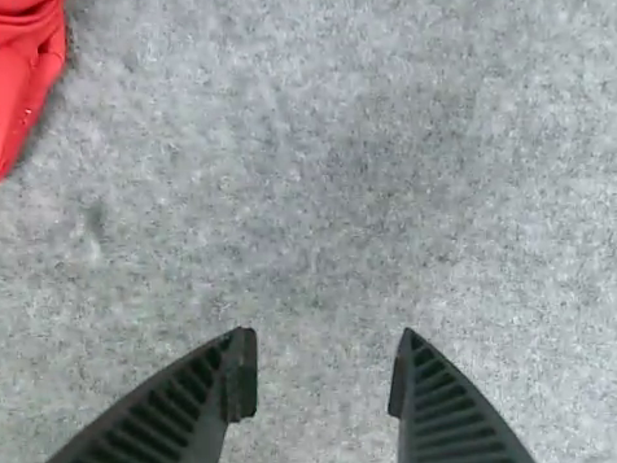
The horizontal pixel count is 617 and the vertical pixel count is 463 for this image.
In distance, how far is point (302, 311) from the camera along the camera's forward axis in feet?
0.739

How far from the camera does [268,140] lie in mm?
217

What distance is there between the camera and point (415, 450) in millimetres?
93

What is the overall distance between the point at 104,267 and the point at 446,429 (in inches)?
5.73

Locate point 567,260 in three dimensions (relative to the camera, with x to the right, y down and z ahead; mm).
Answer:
(110, 12, 253)

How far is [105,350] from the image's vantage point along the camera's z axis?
0.681 feet

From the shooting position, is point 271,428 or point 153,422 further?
point 271,428

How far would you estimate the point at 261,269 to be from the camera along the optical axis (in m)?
0.220

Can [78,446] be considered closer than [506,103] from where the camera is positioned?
Yes

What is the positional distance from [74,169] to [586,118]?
20.4cm

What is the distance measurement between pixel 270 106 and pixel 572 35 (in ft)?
0.424

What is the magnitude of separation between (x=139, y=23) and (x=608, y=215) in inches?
8.07

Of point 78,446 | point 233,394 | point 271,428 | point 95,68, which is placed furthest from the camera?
point 271,428

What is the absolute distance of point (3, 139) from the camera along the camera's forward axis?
7.05 inches

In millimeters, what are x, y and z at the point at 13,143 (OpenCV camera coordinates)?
(-94, -28, 185)

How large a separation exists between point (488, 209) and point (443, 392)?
147mm

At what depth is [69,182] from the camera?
20.1 centimetres

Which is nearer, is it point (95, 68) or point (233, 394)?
point (233, 394)

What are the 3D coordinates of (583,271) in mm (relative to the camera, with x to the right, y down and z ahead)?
(119, 17, 255)

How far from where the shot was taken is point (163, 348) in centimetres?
21.3

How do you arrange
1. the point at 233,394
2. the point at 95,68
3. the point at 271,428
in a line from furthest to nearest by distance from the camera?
the point at 271,428, the point at 95,68, the point at 233,394

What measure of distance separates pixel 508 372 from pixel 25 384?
0.627 ft

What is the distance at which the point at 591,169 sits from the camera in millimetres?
252
